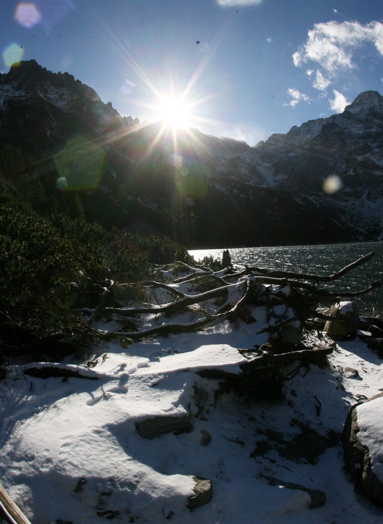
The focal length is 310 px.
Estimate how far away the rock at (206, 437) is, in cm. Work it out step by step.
Edges: (205, 430), (204, 446)
True size: about 29.7 cm
Size in the image = sqrt((205 - 204)^2 + (446 - 430)^2) = 16 px
Distance from the camera = focal length * true size / size in the image = 310 * 29.7 / 16 = 575.4 cm
